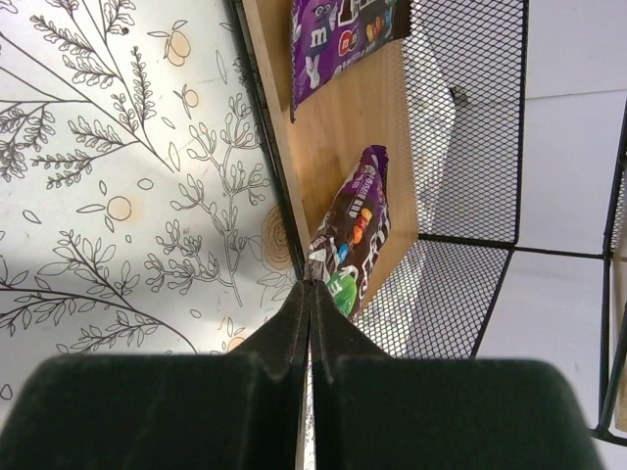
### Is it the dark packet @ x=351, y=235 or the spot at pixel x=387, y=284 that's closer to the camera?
The dark packet @ x=351, y=235 is closest.

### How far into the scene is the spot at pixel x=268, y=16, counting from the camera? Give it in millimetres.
Depth: 168 millimetres.

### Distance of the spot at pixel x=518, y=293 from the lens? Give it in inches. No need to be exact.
About 16 inches from the camera.

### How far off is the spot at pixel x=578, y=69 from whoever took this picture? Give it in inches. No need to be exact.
Somewhere near 16 inches.

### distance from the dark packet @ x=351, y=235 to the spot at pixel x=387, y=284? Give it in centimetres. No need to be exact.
Approximately 19 centimetres.

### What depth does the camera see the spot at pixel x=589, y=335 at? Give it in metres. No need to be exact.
It's roughly 0.37 metres from the lens.

